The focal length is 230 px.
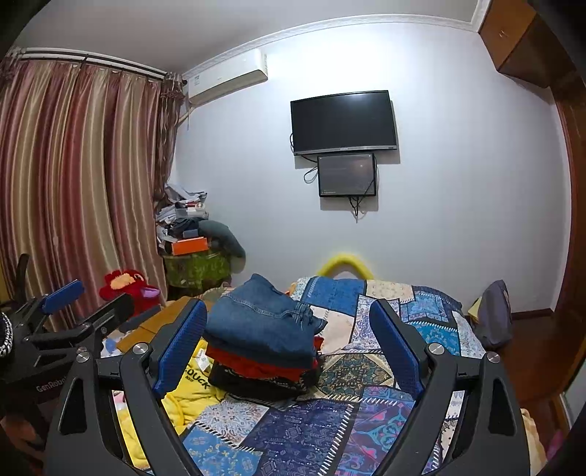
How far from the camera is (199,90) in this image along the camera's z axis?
5.277ft

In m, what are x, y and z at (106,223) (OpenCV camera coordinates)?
(-1.365, -0.143, 1.312)

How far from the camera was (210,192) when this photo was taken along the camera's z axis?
6.325 ft

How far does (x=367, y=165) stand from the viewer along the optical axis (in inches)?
51.88

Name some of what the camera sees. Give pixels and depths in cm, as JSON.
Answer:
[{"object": "red garment", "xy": [256, 365], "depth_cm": 40.1}]

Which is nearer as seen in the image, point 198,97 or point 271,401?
point 271,401

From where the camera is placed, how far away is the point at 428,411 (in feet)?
0.19

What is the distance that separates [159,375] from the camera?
74 mm

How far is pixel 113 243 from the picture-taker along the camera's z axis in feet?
4.53

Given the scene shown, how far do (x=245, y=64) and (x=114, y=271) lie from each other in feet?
5.87

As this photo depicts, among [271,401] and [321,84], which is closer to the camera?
[271,401]

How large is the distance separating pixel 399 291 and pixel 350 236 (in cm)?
74.6

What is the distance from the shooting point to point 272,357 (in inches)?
14.87

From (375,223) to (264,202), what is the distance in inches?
33.59

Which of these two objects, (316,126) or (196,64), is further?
(196,64)

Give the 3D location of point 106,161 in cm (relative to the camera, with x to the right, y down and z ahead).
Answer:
(-144.4, -65.3, 130.3)

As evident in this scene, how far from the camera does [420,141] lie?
3.919ft

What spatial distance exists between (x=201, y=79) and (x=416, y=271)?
7.883 feet
